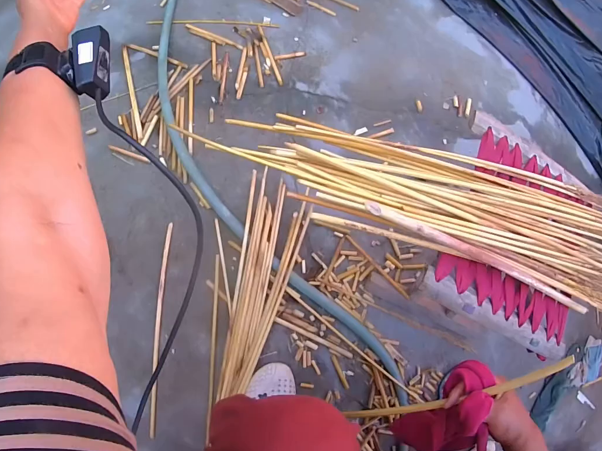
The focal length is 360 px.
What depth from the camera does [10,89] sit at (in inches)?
7.68

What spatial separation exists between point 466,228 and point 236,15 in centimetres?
70.6

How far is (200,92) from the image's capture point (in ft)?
2.349

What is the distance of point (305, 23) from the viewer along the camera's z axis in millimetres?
763

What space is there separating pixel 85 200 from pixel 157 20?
730mm

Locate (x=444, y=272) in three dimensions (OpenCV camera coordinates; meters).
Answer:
(0.180, 0.059, 0.416)

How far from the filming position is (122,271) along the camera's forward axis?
66.4 centimetres

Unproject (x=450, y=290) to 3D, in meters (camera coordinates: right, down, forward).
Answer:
(0.186, 0.080, 0.409)

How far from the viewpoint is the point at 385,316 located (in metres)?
0.686

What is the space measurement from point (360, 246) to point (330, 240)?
61mm

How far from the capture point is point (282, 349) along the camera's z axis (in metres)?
0.671

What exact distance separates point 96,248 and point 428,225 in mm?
340

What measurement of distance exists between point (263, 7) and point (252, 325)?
72.3cm

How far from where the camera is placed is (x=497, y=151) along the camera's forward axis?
439mm

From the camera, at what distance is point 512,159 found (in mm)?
439

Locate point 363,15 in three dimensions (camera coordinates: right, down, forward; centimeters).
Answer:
(18.3, -51.0, 78.0)

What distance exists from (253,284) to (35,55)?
531 millimetres

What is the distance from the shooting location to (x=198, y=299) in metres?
0.665
